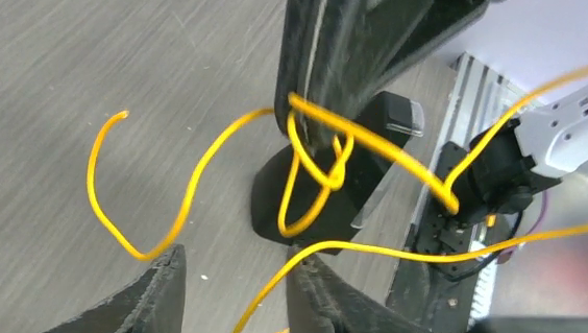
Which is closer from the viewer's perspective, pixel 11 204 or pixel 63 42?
pixel 11 204

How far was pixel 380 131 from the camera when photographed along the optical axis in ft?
1.17

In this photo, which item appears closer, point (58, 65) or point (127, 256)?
point (127, 256)

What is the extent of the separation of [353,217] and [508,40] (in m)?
0.49

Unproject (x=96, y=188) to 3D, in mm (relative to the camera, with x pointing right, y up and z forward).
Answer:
(-200, -22, 437)

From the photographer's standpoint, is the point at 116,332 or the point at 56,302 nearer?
the point at 116,332

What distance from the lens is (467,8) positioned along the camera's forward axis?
0.15 m

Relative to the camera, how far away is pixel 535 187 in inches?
19.38

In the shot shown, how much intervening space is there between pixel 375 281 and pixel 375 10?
17.22 inches

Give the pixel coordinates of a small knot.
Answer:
(337, 179)

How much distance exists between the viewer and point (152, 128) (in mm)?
495

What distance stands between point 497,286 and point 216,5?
52.2 cm

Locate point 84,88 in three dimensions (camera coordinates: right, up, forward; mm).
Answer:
(-232, 87, 485)

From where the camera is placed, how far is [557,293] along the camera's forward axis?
0.62 metres

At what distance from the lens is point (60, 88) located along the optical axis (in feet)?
1.55

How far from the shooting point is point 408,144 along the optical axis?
0.37 m

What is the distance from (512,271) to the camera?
23.91 inches

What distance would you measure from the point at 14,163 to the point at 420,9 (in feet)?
1.36
